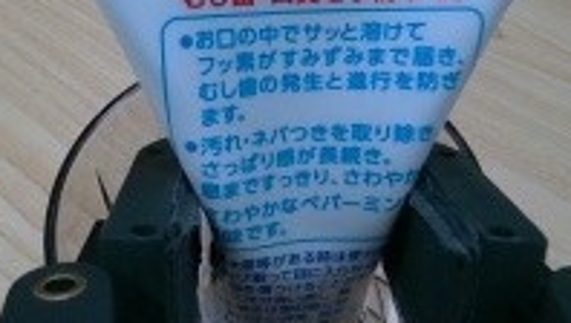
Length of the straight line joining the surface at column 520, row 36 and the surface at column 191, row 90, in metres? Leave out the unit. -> 0.23
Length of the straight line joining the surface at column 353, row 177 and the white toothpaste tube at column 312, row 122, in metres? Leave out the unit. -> 0.01
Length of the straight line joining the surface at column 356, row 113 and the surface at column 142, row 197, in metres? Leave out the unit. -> 0.03
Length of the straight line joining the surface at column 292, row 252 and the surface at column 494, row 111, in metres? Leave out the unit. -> 0.18
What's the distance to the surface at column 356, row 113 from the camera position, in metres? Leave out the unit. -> 0.08
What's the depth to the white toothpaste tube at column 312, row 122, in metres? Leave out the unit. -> 0.08
